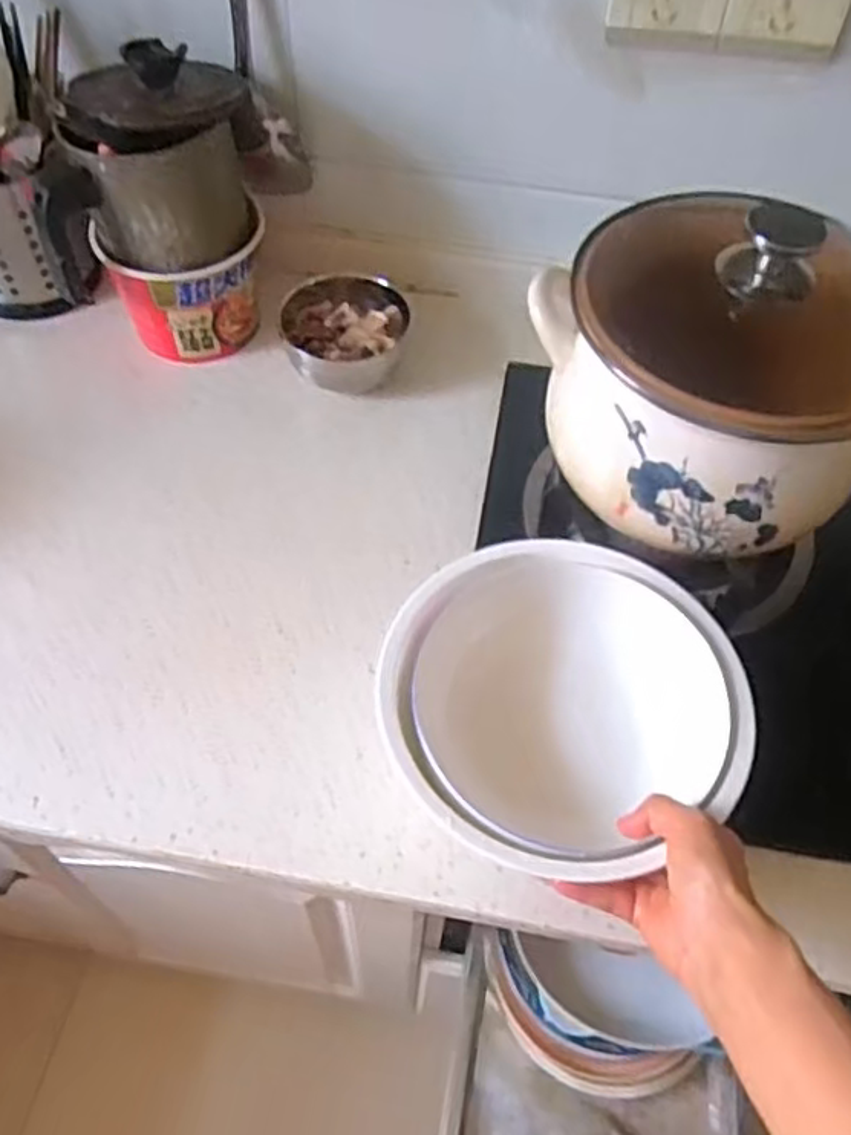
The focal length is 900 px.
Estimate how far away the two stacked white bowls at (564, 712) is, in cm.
57.2
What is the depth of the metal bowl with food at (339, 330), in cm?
81.8
